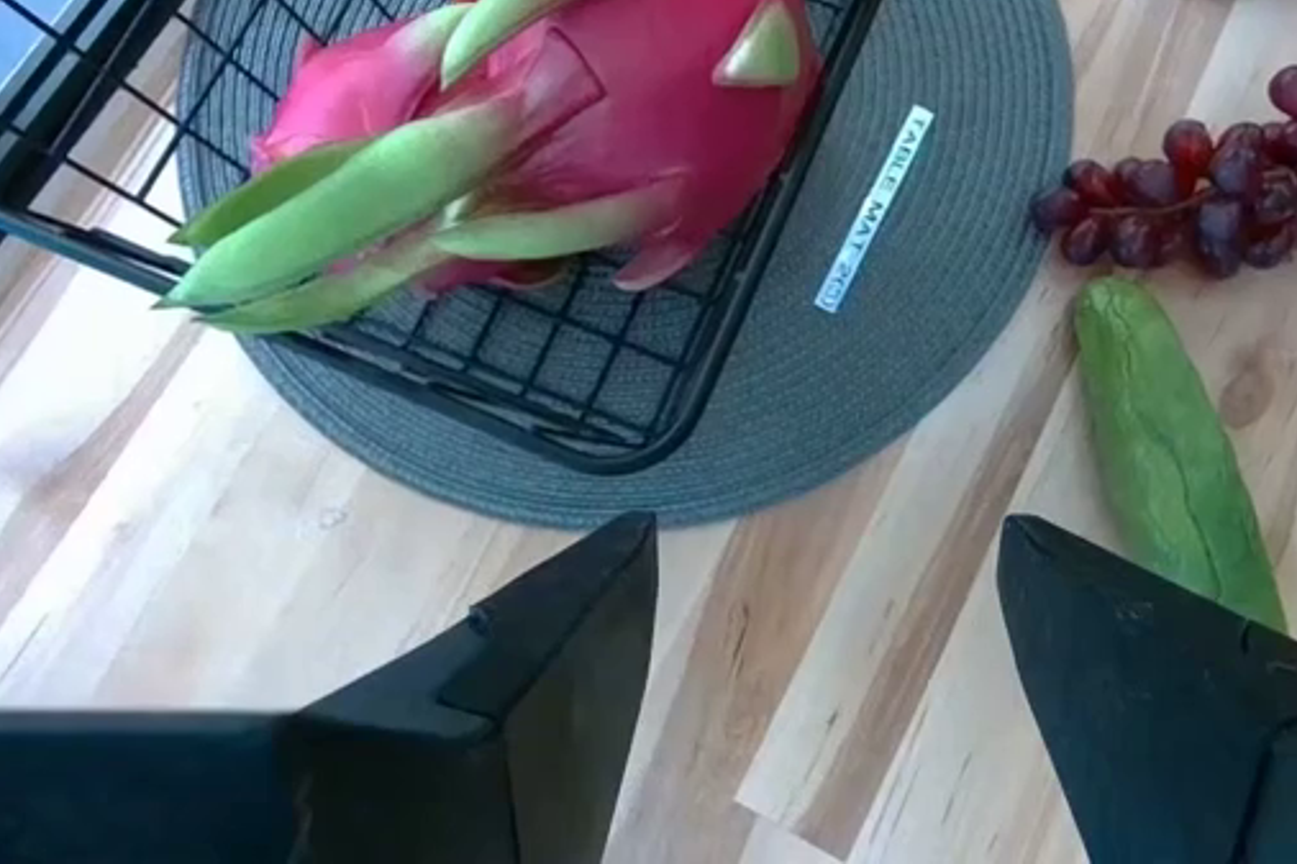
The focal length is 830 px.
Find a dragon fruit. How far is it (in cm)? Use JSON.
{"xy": [554, 121], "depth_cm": 19.7}
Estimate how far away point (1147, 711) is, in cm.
7.4
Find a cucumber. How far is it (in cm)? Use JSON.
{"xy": [1177, 493], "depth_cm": 27.5}
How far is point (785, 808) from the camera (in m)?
0.287
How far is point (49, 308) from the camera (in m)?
0.327
